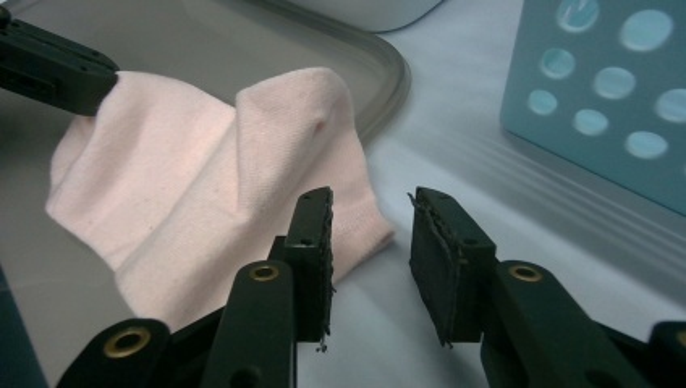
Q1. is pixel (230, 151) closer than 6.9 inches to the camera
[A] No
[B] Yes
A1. B

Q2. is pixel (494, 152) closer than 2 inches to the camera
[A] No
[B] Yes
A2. A

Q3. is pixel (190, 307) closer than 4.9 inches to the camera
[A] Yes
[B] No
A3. A

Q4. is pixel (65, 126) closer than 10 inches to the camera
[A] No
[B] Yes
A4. B

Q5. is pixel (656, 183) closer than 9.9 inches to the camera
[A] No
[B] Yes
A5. B

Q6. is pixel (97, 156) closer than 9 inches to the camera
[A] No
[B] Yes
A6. B

